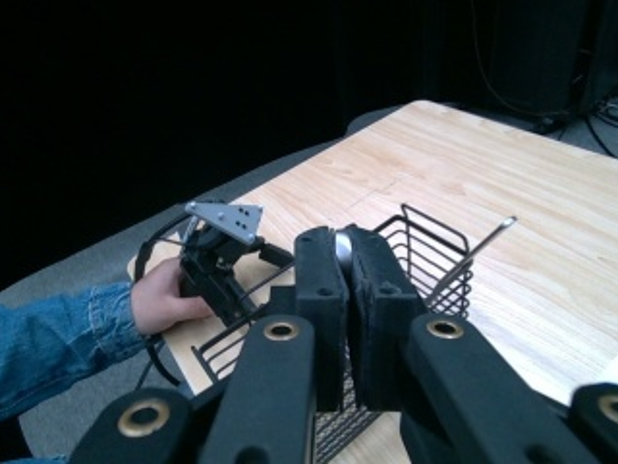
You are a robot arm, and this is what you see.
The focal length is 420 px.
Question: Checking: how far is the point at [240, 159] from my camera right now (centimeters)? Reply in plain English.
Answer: Around 157 centimeters.

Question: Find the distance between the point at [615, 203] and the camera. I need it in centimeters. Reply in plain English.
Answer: Depth: 50 centimeters.

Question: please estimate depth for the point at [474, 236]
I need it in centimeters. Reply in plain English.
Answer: 50 centimeters from the camera.

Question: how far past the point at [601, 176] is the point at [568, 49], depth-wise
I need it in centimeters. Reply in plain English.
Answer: Approximately 90 centimeters.

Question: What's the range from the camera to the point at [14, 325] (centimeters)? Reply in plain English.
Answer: It's 41 centimeters away.

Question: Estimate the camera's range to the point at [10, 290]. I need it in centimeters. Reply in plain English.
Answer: That's 153 centimeters.

